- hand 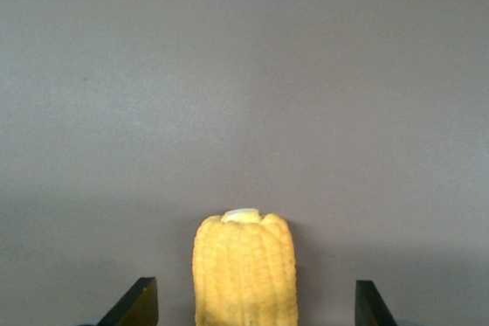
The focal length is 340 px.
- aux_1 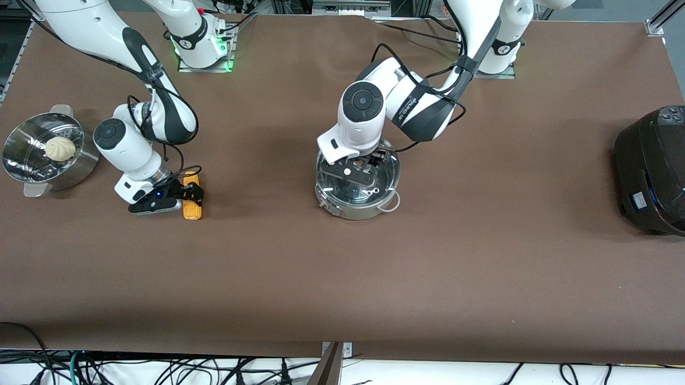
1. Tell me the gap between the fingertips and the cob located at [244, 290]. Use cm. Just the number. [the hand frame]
1.5
